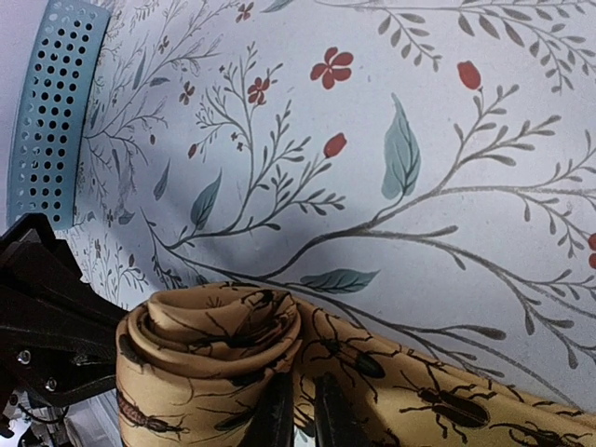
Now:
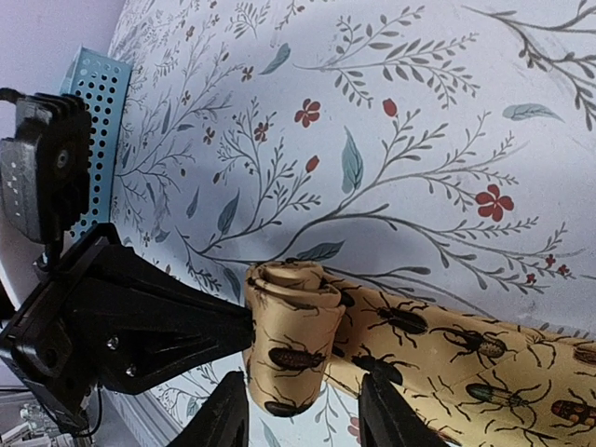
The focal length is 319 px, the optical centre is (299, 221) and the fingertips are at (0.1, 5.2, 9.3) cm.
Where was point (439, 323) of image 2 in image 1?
[506, 418]
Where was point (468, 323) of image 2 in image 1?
[546, 422]
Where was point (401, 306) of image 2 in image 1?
[457, 391]
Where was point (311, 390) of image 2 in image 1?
out of view
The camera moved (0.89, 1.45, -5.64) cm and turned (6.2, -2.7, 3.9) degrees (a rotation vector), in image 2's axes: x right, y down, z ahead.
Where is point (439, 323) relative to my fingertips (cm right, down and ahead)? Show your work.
Same point in image 1: (506, 418)
Lens distortion: too large to triangulate
Depth by eye ~ 10.9 cm
Right of the camera ~ 5.3 cm
Down from the camera ~ 3.9 cm
From the fingertips = (right, down, depth) - fingertips = (5.3, 3.9, 10.9) - (0.1, 5.2, 9.3) = (5.2, -1.3, 1.6) cm
If I closed now, would that point be between the fingertips? no
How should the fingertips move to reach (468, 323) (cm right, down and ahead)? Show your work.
Same point in image 1: (546, 422)
Lens distortion: too large to triangulate
Depth by eye ~ 10.3 cm
Right of the camera ~ 6.3 cm
Down from the camera ~ 3.8 cm
From the fingertips = (right, down, depth) - fingertips = (6.3, 3.8, 10.3) - (0.1, 5.2, 9.3) = (6.2, -1.4, 1.0) cm
If I closed now, would that point be between the fingertips? no
